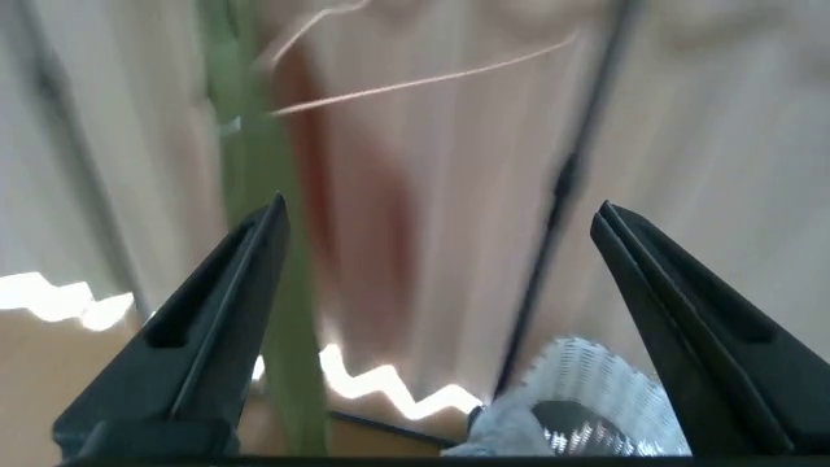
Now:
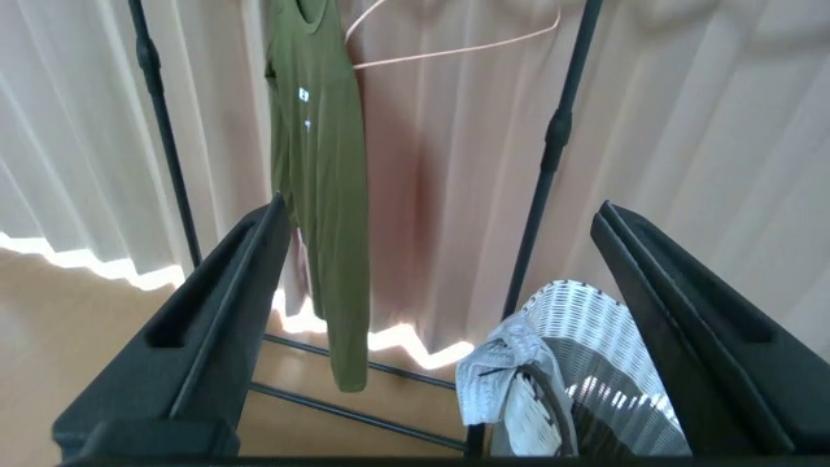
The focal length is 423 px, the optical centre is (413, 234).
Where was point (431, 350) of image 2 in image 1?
[416, 397]
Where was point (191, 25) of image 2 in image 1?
[110, 37]
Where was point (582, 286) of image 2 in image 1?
[591, 345]
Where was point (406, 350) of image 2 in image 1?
[387, 397]
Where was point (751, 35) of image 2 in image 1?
[809, 54]
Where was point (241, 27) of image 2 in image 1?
[172, 41]
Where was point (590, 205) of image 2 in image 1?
hidden
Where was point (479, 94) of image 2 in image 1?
[467, 122]
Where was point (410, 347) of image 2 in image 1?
[392, 392]
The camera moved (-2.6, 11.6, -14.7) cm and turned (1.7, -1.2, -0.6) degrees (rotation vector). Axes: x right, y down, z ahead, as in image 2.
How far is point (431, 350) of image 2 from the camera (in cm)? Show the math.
Match in image 1: (416, 397)
Lens distortion: small
Corrected for the turn = (416, 397) rotated by (-1.7, 1.2, 0.6) degrees = (423, 412)
Parallax in y = 412 − 350 = 62 px
Pixels from centre = 412 − 234 = 178 px
Depth = (focal length × move down − pixels from centre × move ahead) / parallax = (423 × 11.6 − 178 × (-14.7)) / 62 = (4906.8 − (-2616.6)) / 62 = 7523.4 / 62 = 121.3 cm
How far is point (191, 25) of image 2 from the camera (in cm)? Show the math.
Match in image 1: (110, 37)
Lens distortion: small
Corrected for the turn = (110, 37) rotated by (-1.7, 1.2, 0.6) degrees = (129, 52)
Parallax in x = 129 − 191 = -62 px
Pixels from centre = 129 − 413 = -284 px
Depth = (focal length × move right − pixels from centre × move ahead) / parallax = (423 × (-2.6) − (-284) × (-14.7)) / (-62) = (-1099.8 − 4174.8) / (-62) = -5274.6 / (-62) = 85.1 cm
